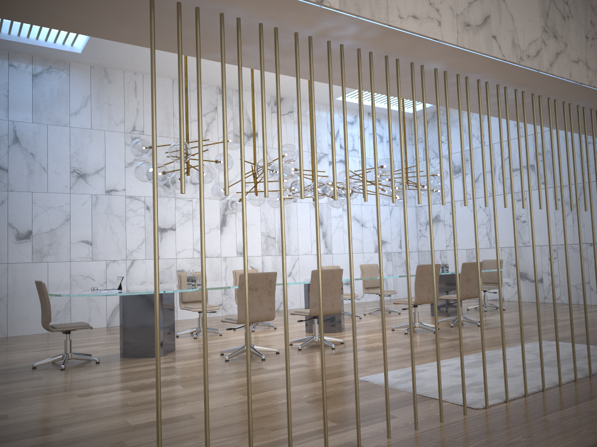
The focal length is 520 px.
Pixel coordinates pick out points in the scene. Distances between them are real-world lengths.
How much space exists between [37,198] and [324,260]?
6.42 m

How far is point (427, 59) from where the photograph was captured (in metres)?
3.66

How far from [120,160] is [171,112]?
1.53 meters

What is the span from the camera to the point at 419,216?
47.2 ft

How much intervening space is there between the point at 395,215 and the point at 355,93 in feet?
11.3

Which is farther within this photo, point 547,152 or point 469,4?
point 547,152

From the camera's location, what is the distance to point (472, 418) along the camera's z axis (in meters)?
3.52

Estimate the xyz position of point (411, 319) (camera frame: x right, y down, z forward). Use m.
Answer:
(0.73, 0.63, 3.36)

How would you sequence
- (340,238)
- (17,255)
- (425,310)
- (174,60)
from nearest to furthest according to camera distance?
(17,255) < (174,60) < (425,310) < (340,238)

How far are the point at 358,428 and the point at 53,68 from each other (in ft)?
29.7

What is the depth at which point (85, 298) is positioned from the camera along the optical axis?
9.51 meters

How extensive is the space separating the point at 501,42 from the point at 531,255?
29.4 ft

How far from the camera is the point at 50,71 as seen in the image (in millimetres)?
9490

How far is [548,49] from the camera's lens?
4049 millimetres

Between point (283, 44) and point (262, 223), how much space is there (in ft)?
27.9

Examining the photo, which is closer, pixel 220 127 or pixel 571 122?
pixel 571 122

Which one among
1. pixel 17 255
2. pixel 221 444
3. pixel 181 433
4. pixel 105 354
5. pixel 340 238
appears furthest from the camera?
pixel 340 238

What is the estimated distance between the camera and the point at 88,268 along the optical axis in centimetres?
958

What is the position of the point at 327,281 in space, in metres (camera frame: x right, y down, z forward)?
(0.37, 0.73, 6.53)

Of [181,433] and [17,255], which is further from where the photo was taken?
[17,255]

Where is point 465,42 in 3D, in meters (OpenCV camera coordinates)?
(1.12, -1.22, 3.48)

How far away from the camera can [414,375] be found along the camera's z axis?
3.34m

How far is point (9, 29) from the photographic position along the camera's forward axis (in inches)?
336
